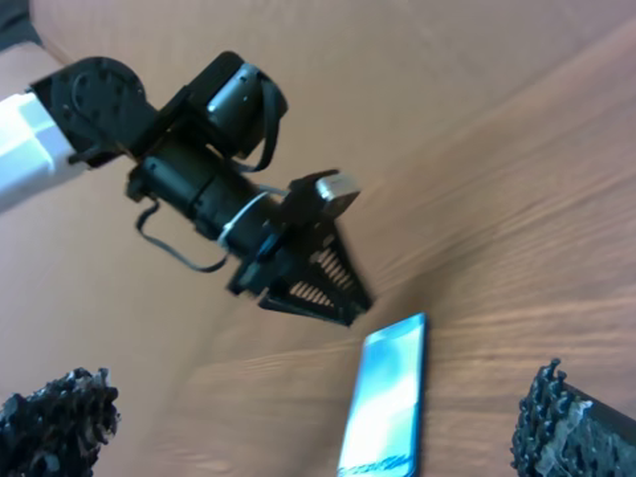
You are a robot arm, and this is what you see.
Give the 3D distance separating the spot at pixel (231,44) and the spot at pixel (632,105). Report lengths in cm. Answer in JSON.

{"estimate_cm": 62.0}

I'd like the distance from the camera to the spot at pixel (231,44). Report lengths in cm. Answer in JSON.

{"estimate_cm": 75.7}

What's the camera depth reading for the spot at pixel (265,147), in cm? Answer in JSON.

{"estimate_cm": 35.9}

